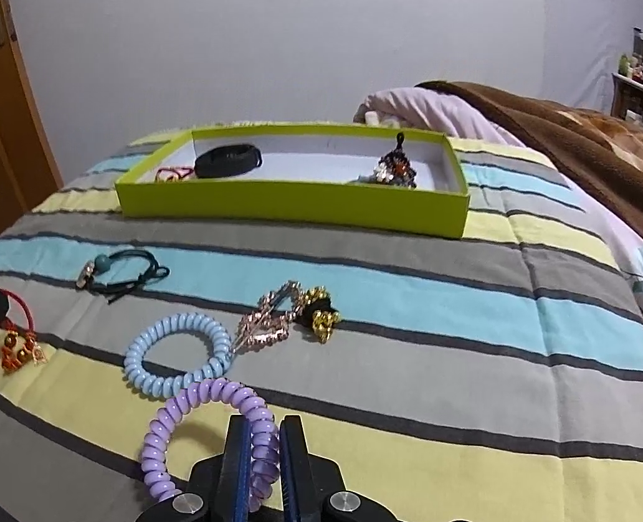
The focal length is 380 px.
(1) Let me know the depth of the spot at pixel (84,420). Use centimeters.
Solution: 14.2
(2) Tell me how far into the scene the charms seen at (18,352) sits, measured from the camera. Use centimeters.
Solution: 17.1
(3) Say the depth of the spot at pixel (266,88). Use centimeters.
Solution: 127.0
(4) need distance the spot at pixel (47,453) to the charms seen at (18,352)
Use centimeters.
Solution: 8.0
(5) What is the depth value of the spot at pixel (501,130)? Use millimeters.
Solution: 573
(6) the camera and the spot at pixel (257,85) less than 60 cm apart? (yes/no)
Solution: No.
